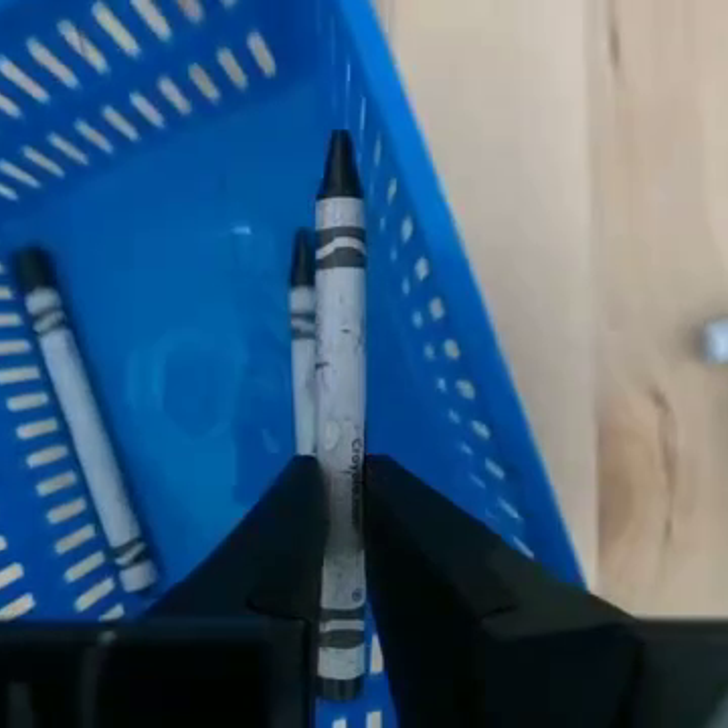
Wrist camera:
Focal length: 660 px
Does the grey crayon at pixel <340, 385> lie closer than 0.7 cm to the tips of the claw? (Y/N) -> N
